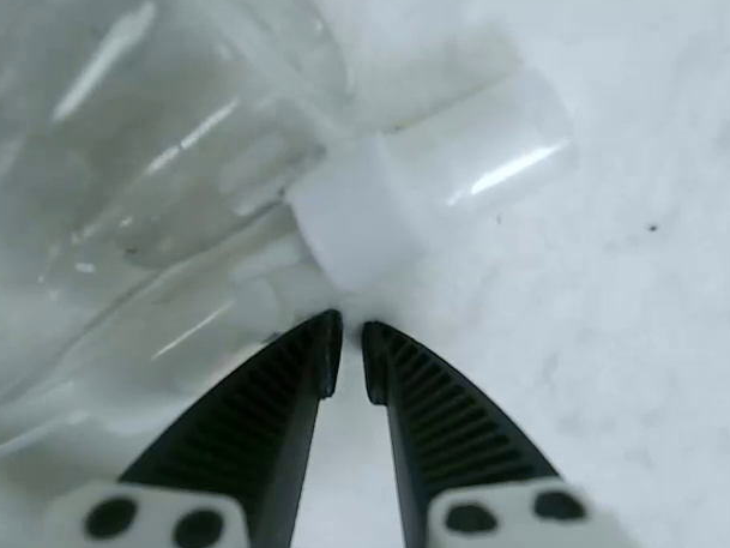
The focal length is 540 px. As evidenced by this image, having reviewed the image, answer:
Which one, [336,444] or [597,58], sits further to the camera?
[336,444]

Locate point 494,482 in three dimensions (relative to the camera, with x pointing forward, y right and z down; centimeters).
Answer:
(8.3, 2.0, 3.2)

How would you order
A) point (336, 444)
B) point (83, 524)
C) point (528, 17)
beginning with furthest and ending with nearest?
point (336, 444), point (528, 17), point (83, 524)

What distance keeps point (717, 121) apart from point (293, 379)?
100 millimetres

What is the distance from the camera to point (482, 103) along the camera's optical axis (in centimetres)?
10.6

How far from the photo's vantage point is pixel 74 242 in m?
0.129

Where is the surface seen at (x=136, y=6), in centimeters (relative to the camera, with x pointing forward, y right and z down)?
(10.4, -4.4, -5.1)

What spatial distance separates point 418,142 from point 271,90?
0.105 ft

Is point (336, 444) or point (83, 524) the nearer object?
point (83, 524)

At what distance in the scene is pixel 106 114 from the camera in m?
0.115

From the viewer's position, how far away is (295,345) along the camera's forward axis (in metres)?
0.115

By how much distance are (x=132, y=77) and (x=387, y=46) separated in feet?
0.170

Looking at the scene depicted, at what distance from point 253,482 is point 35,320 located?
85mm

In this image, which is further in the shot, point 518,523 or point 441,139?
point 441,139

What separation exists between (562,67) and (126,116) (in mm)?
90

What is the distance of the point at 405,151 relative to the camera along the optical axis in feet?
0.350

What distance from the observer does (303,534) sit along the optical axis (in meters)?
0.170

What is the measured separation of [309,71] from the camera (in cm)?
11.1

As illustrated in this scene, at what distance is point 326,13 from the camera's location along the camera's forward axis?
0.106m

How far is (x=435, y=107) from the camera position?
0.368 feet

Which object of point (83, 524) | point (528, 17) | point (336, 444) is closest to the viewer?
point (83, 524)

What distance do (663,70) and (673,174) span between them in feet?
0.072

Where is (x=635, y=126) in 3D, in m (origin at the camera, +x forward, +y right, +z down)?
(0.110, 0.056, -0.030)
